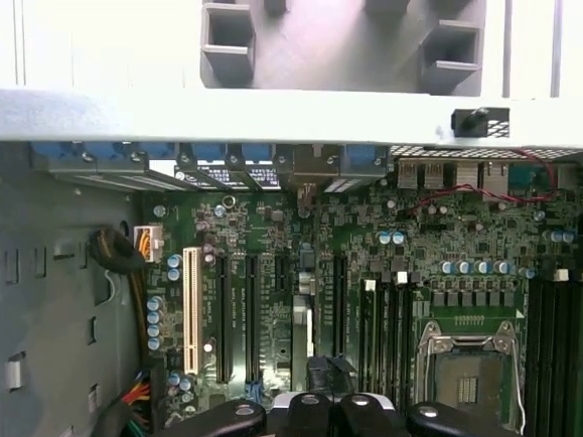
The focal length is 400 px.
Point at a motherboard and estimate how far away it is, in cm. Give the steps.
Position in the image: (398, 281)
Opposite edges: (148, 299), (528, 304)
Span in the image = sqrt((528 - 148)**2 + (304 - 299)**2) = 380 px
Real span ~ 27.2 cm
Distance from the camera = focal length * real span / span in the image = 400 * 27.2 / 380 = 28.6 cm
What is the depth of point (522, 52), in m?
0.300
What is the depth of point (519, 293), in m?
0.288
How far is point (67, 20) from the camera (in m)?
0.285
